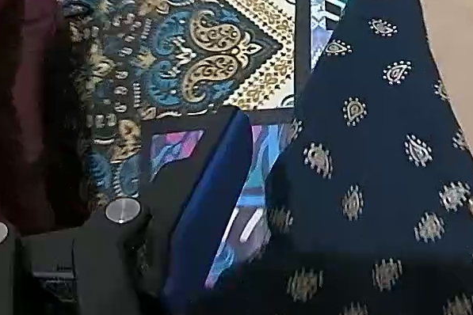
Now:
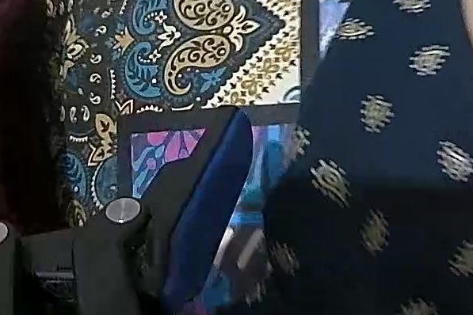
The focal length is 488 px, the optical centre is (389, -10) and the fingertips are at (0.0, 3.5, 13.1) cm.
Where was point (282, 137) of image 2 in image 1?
[279, 134]
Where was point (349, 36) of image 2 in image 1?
[333, 53]
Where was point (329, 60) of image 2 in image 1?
[316, 72]
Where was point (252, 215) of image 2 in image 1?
[254, 198]
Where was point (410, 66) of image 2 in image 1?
[383, 77]
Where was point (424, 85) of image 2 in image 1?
[393, 91]
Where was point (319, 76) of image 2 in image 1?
[310, 83]
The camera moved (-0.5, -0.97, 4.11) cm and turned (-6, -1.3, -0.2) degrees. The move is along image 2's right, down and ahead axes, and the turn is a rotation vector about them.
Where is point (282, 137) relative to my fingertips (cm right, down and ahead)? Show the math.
Same point in image 1: (279, 134)
Lens distortion: small
With the camera's turn undone = (279, 134) rotated by (6, 1.3, 0.2) degrees = (293, 79)
Parallax in y = 79 - 137 = -58 px
Pixels from centre = 79 - (-10) = 89 px
Depth = (focal length · move down - pixels from centre · move ahead) / parallax = (488 · (-0.97) - 89 · 4.11) / (-58) = (-473.36 - 365.79) / (-58) = -839.15 / (-58) = 14.5 cm
Right of the camera ≈ -3.3 cm
Down from the camera ≈ 4.6 cm
From the fingertips = (right, down, depth) - fingertips = (-3.3, 4.6, 14.5) - (0.0, 3.5, 13.1) = (-3.3, 1.1, 1.4) cm
Between the fingers? maybe
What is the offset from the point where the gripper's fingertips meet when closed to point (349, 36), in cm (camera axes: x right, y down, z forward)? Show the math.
Same point in image 1: (333, 53)
Lens distortion: small
With the camera's turn undone = (333, 53) rotated by (6, 1.3, 0.2) degrees = (344, 1)
Parallax in y = 1 - 36 = -35 px
Pixels from centre = 1 - (-10) = 11 px
Depth = (focal length · move down - pixels from centre · move ahead) / parallax = (488 · (-0.97) - 11 · 4.11) / (-35) = (-473.36 - 45.21) / (-35) = -518.57 / (-35) = 14.8 cm
Right of the camera = (x - centre x) · depth / focal length = (349 - 389) · 14.8 / 488 = -1.2 cm
Down from the camera = (y - centre y) · depth / focal length = (36 - (-10)) · 14.8 / 488 = 1.4 cm
From the fingertips = (right, down, depth) - fingertips = (-1.2, 1.4, 14.8) - (0.0, 3.5, 13.1) = (-1.2, -2.1, 1.7) cm
Between the fingers? no
